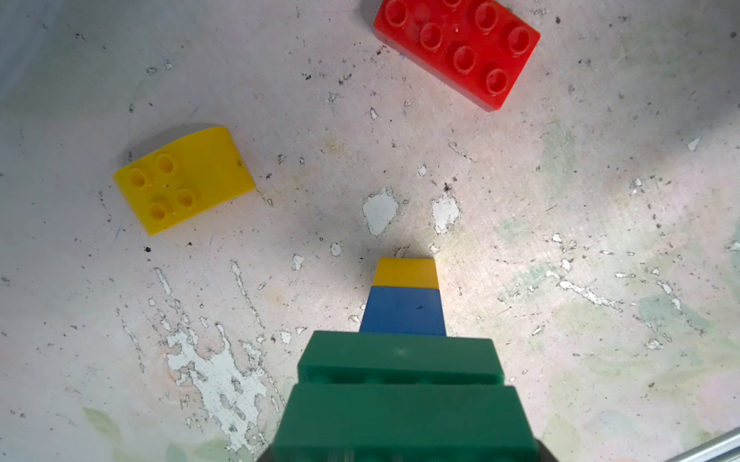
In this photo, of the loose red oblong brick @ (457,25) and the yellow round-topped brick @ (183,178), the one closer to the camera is the loose red oblong brick.
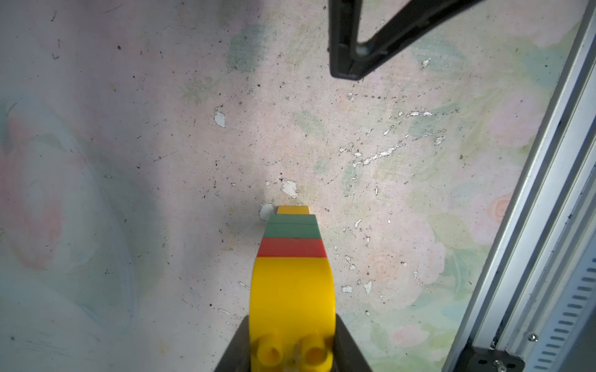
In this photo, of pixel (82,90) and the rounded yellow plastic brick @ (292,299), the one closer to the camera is the rounded yellow plastic brick @ (292,299).
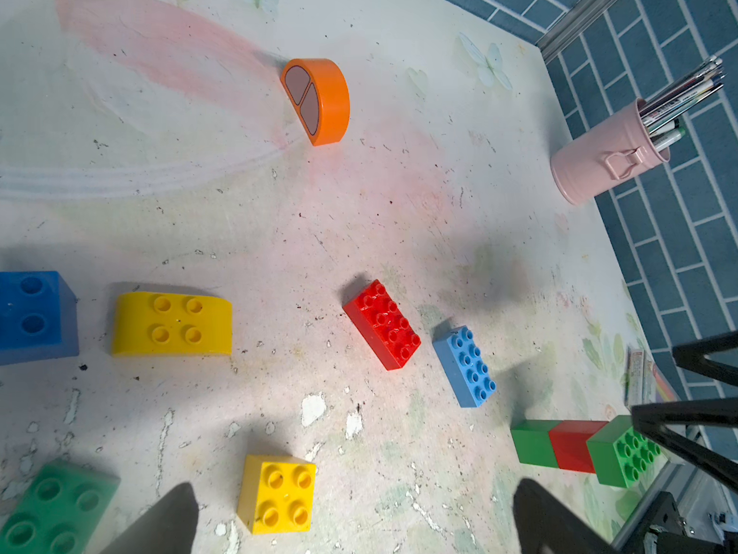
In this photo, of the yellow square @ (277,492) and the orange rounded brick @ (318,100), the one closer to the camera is the yellow square.
